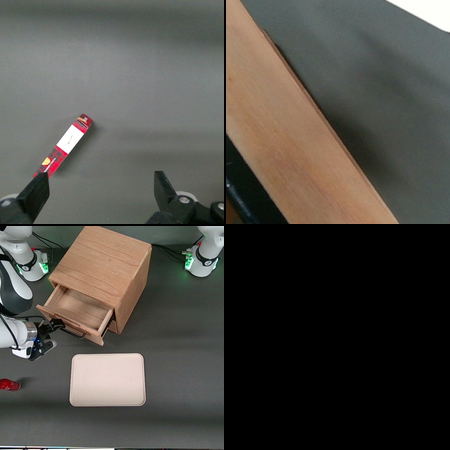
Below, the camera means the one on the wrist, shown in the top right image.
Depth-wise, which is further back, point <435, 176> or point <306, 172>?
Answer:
Point <435, 176>
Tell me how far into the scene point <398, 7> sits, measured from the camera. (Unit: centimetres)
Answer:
Roughly 35.1 cm
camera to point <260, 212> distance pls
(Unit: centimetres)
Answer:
Roughly 13.8 cm
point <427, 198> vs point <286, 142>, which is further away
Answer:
Point <427, 198>
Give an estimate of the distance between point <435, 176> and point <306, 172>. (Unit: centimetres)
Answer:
Roughly 24.7 cm
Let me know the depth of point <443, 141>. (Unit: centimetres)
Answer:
Roughly 37.7 cm
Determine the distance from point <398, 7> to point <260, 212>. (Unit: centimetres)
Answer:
Roughly 28.1 cm
